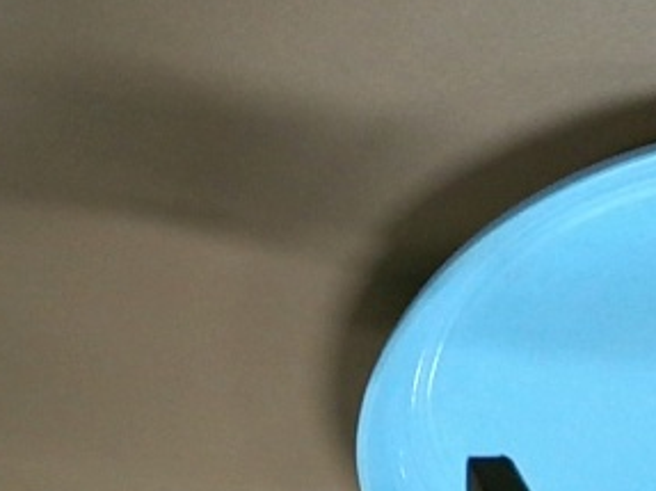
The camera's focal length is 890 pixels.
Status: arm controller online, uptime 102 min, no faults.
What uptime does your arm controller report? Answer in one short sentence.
My arm controller reports an uptime of 102 min.
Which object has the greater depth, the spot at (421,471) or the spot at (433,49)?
The spot at (421,471) is further.
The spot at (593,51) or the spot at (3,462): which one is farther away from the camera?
That's the spot at (3,462).
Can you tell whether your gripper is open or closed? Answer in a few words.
Can't tell from this view.
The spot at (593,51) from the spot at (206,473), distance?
7.0 inches or so.
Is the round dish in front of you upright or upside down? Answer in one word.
Upright
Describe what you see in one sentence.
A shiny light blue plate or shallow dish sits on a plain brownish surface with soft shadows, and a small dark object shows at the bottom edge.
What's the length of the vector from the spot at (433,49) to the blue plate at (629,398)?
About 4.8 inches, straight-line.
